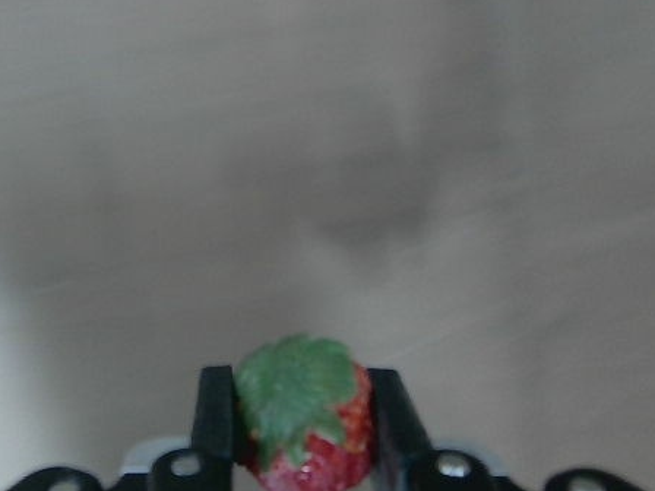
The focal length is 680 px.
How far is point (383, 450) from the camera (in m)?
0.132
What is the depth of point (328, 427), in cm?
13.3
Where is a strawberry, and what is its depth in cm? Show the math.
Position in the image: (303, 389)
Opposite edges: (243, 418), (370, 418)
Size in pixels = 370 - 243 = 127 px
Physical size ~ 2.6 cm
Distance from the camera = focal length * physical size / size in pixels = 680 * 2.6 / 127 = 13.9 cm
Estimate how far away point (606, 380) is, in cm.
20.7
